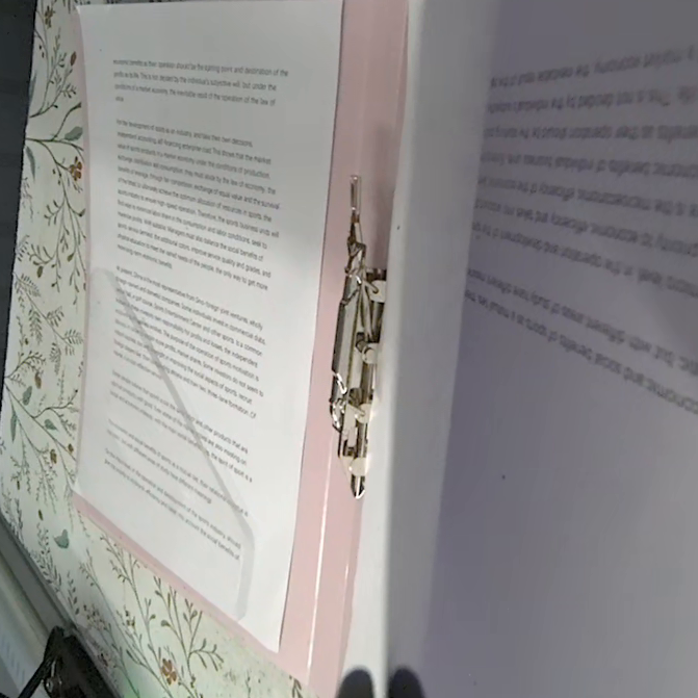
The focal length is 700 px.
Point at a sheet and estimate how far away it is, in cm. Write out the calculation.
Location: (207, 81)
Edge pixels: (206, 597), (210, 2)
Span in pixels = √((210 - 206)² + (597 - 2)²) = 595 px
Actual span ≈ 30.0 cm
Depth = focal length · actual span / span in pixels = 700 · 30.0 / 595 = 35.3 cm
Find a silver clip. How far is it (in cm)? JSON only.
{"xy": [360, 315], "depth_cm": 29.8}
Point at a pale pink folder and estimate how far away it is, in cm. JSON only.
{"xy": [373, 11], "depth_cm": 28.7}
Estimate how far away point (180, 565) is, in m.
0.42
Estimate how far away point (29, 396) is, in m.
0.55
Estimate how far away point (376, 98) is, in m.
0.29
